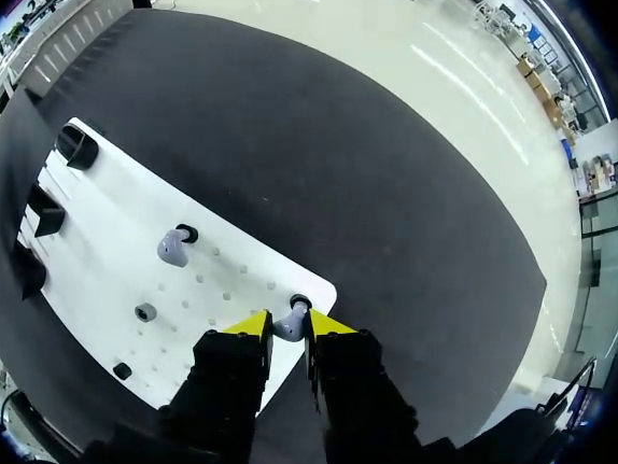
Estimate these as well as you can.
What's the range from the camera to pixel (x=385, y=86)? about 18.3 cm
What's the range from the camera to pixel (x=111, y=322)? about 10.7 cm
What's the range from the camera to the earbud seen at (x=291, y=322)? about 10.1 cm
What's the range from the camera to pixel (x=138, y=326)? about 11.2 cm
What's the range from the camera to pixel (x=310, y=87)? about 16.5 cm
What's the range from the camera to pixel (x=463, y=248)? about 17.6 cm
